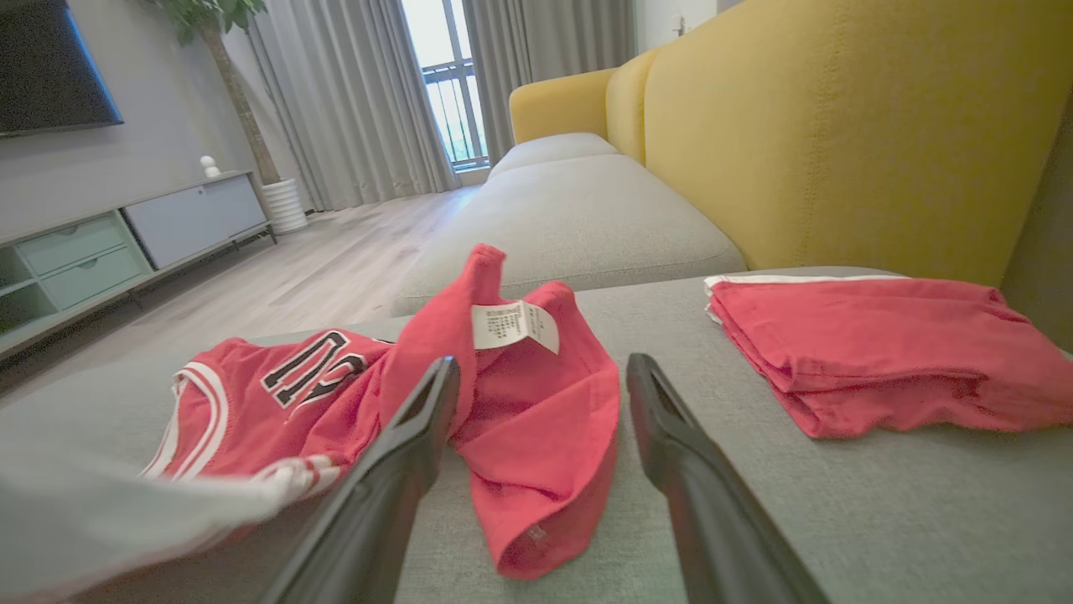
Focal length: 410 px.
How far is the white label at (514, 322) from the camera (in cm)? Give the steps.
Real span: about 2.4 cm
Edge pixels: (514, 342), (516, 302)
Apparent span = sqrt((516 - 514)^2 + (342 - 302)^2) = 40 px
Distance = focal length * real span / apparent span = 410 * 2.4 / 40 = 24.6 cm
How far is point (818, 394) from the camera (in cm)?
22.1
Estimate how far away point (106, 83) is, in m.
2.068
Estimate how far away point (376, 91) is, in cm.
334.0
